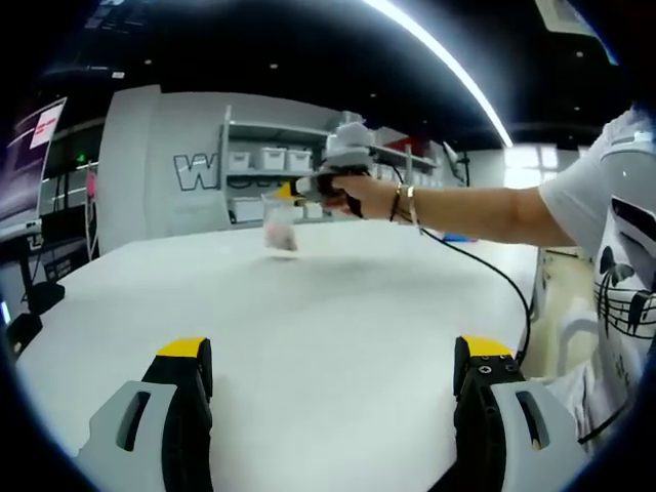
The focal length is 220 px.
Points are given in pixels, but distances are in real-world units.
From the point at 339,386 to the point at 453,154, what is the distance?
7.416ft

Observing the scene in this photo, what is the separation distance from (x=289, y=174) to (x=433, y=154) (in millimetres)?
3557

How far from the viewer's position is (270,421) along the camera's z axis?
8.1cm

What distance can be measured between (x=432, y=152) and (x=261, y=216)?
3.934 metres

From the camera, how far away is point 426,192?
0.939 ft

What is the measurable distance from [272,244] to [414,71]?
327.9 cm

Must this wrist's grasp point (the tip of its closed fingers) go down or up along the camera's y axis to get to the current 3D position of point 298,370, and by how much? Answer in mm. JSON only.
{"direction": "down", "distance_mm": 32}

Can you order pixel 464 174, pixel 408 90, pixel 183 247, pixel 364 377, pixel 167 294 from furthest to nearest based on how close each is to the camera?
pixel 408 90
pixel 464 174
pixel 183 247
pixel 167 294
pixel 364 377

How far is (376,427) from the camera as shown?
0.078m

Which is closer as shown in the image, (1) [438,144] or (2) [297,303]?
(2) [297,303]

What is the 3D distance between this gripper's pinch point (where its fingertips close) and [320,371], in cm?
3.2

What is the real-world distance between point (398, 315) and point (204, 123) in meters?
3.123

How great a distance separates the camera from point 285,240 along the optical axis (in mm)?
420

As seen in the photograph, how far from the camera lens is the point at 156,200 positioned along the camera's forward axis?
1.949m

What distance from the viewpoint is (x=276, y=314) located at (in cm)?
20.7

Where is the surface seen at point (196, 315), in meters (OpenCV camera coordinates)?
(-0.143, 0.073, 0.189)

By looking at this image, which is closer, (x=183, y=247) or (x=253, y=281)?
(x=253, y=281)

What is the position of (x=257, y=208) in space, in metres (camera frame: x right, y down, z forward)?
(-0.878, -0.446, 2.458)

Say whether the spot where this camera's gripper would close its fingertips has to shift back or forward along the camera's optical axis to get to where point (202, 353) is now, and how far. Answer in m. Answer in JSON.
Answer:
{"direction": "back", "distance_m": 0.037}

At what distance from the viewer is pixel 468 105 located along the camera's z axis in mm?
2711

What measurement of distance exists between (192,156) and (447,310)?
297.8 centimetres

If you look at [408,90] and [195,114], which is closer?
[195,114]

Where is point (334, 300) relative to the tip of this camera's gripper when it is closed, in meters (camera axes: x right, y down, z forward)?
(0.006, 0.011, 0.115)

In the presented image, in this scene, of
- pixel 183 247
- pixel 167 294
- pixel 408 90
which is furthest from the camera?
pixel 408 90

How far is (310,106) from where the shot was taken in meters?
3.069

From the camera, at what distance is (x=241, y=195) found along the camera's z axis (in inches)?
103.25

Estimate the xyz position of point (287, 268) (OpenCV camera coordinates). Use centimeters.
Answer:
(-7.6, 3.8, 37.0)
